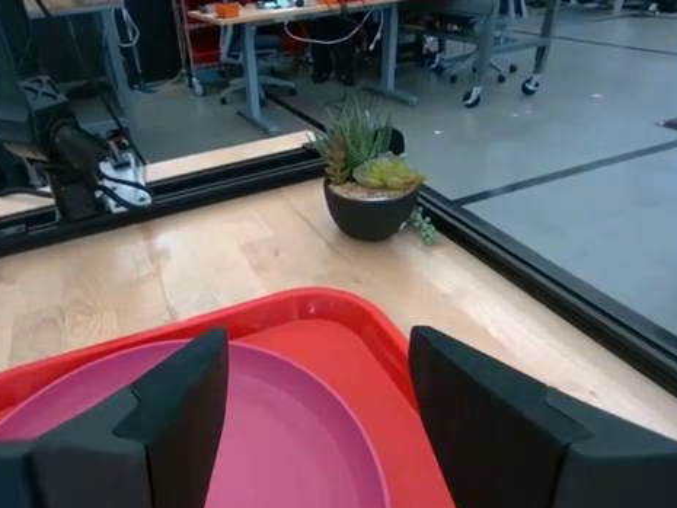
fingers to the tray near <316, 325> forward along the tool axis (cm) = 26
